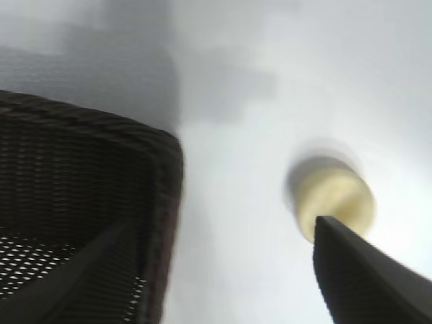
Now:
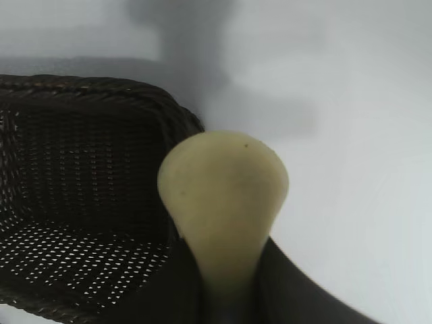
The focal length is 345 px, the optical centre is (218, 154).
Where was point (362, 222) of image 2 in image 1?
hidden
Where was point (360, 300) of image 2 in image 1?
out of view
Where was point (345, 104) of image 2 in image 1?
[318, 148]
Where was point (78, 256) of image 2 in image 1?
[30, 270]
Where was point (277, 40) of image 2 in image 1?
[262, 77]
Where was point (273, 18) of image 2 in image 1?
[260, 54]
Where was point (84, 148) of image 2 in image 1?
[42, 155]
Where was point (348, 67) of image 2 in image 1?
[326, 114]
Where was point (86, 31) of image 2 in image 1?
[56, 29]
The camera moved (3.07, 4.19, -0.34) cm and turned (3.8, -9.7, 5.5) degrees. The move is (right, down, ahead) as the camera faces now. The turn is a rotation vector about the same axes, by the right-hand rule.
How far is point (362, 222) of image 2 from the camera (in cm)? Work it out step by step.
Same point in image 1: hidden, so can't triangulate
Estimated depth: about 27.3 cm
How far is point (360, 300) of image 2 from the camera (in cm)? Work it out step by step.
Same point in image 1: out of view, so can't triangulate
Estimated depth: about 28.0 cm
